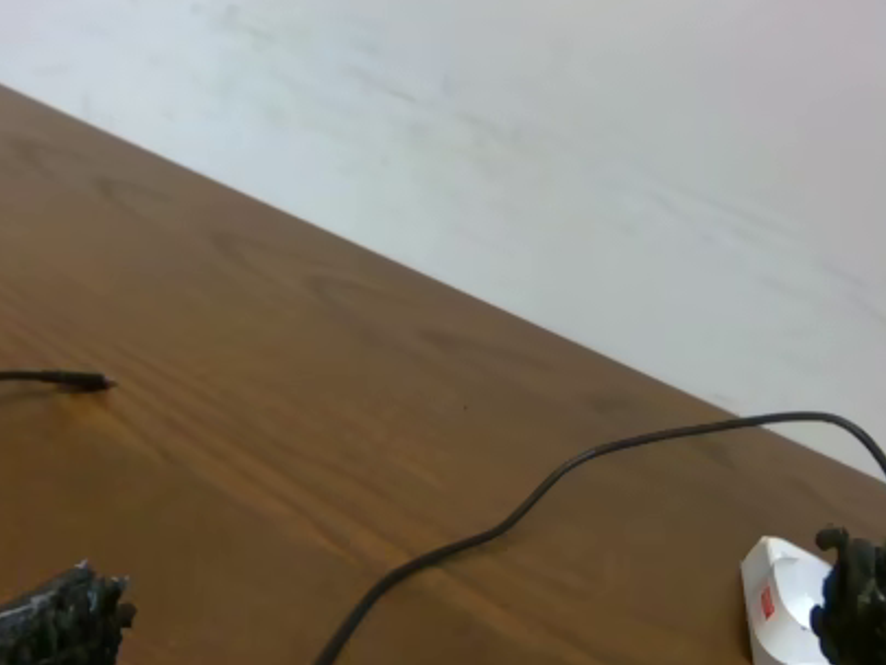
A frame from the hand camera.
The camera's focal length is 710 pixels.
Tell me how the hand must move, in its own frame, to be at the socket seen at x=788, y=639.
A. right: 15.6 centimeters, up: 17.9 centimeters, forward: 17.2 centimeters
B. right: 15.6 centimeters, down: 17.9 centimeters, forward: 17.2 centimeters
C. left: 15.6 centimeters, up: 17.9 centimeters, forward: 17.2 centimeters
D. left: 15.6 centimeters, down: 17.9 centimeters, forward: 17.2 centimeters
B
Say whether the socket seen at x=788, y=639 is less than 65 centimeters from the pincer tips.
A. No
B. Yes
B
